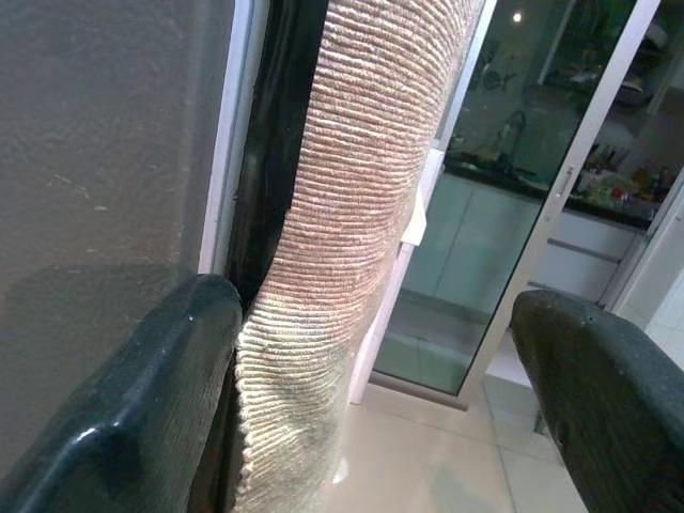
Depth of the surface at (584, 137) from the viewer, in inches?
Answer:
roughly 43.1 in
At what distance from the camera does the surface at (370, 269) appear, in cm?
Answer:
roughly 11.0 cm
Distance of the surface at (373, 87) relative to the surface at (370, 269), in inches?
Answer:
roughly 1.8 in
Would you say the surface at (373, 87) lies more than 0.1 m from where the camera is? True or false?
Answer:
false
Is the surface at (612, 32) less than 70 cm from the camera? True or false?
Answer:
false
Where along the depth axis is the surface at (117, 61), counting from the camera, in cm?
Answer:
roughly 8.2 cm
